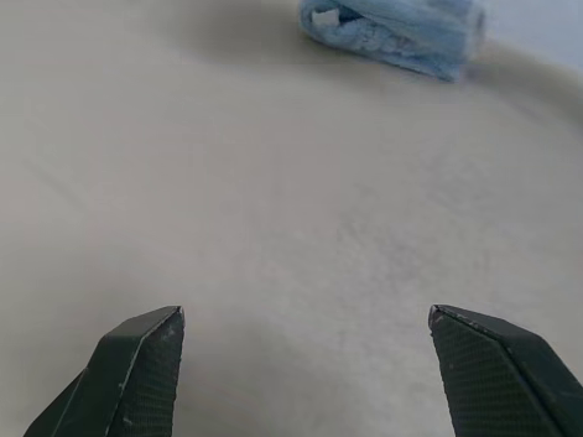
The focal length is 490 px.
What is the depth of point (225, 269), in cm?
20.1
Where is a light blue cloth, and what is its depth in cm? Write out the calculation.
Position in the image: (425, 29)
Endpoints: (307, 32), (480, 32)
Span in the image = 480 − 307 = 173 px
Actual span ≈ 13.6 cm
Depth = focal length × actual span / span in the image = 490 × 13.6 / 173 = 38.5 cm
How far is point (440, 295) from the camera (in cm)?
21.6
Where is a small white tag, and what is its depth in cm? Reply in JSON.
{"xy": [323, 19], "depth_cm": 37.3}
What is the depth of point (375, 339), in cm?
18.8
